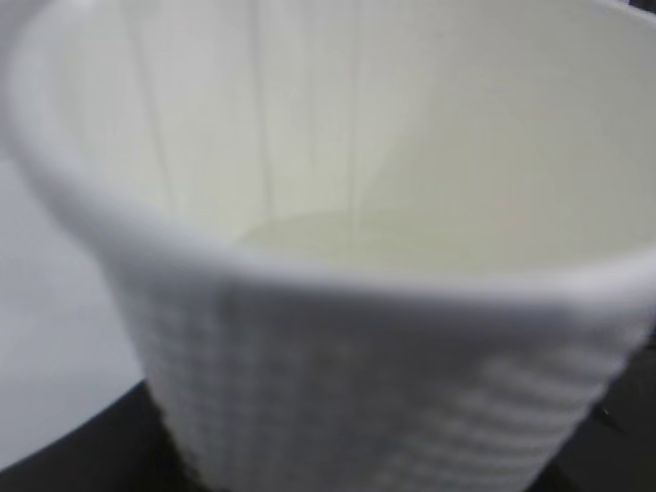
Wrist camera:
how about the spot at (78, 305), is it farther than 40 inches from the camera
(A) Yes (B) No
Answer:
(B)
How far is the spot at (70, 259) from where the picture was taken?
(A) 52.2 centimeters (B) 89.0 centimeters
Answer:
(A)
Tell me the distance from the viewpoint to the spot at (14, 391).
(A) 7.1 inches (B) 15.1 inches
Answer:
(B)
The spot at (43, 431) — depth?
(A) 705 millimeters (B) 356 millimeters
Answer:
(B)
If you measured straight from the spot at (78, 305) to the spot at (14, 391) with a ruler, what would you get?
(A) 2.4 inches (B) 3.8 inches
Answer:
(B)
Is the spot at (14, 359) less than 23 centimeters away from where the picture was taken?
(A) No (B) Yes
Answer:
(A)
